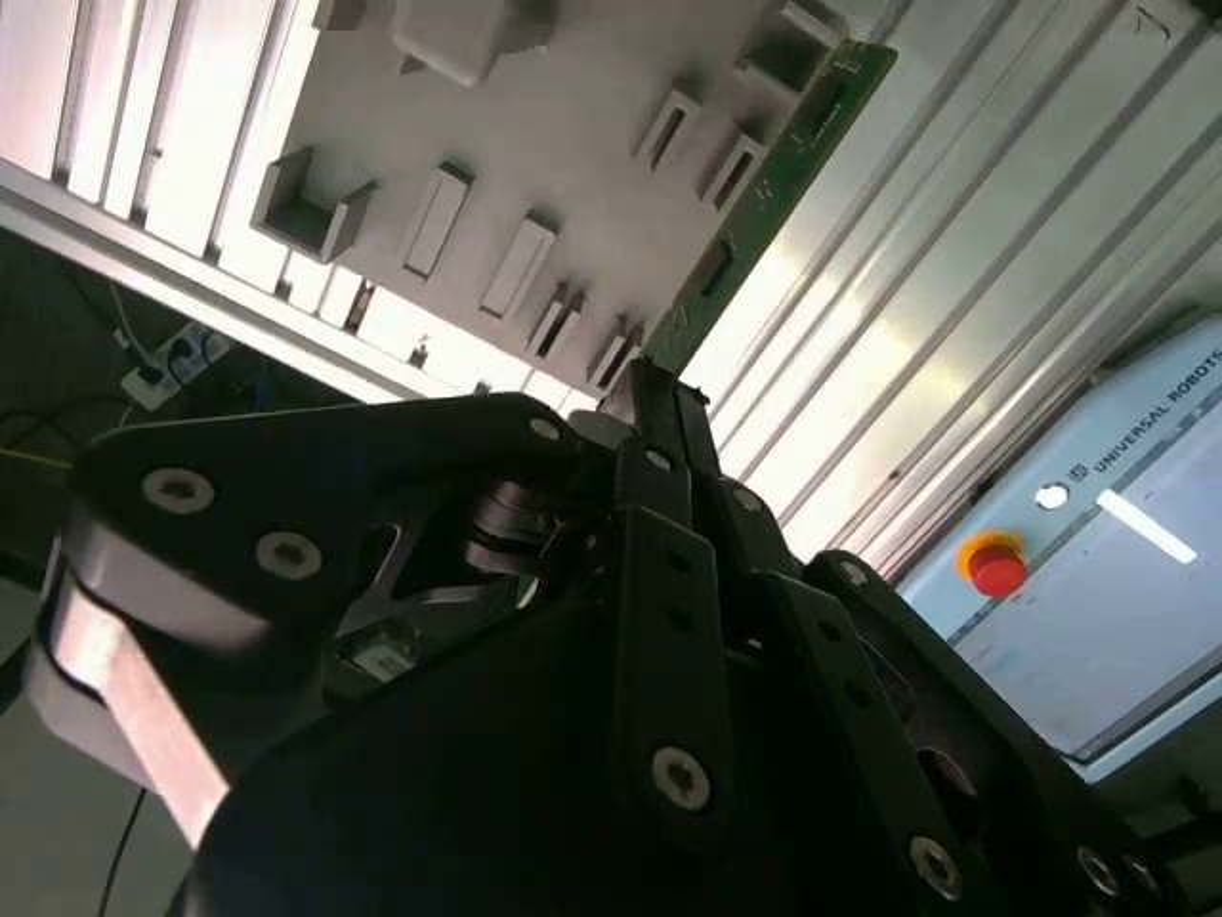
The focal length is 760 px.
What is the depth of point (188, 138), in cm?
37.1
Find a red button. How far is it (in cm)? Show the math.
Position in the image: (999, 572)
Opposite edges: (985, 546), (1009, 594)
Apparent span = √((1009 - 985)² + (594 - 546)²) = 54 px
Physical span ≈ 3.0 cm
Distance from the camera = focal length × physical span / apparent span = 760 × 3.0 / 54 = 42.2 cm
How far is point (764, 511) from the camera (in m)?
0.133
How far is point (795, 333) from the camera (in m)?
0.408
